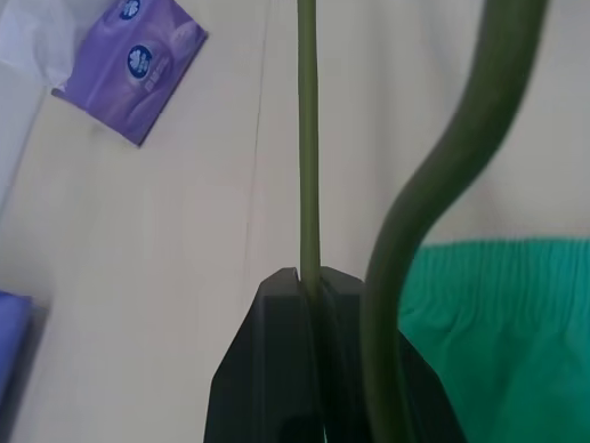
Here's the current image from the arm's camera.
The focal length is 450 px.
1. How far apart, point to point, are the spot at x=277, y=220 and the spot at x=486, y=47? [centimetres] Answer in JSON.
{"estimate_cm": 17.8}
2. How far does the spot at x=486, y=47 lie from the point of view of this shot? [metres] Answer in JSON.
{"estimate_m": 0.069}
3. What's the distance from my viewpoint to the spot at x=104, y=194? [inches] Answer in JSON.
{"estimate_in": 14.6}
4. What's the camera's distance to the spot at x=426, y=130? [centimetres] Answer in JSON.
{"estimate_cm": 20.9}
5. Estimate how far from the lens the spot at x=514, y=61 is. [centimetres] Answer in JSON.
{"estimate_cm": 6.8}
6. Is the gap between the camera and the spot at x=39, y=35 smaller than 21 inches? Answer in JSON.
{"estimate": true}
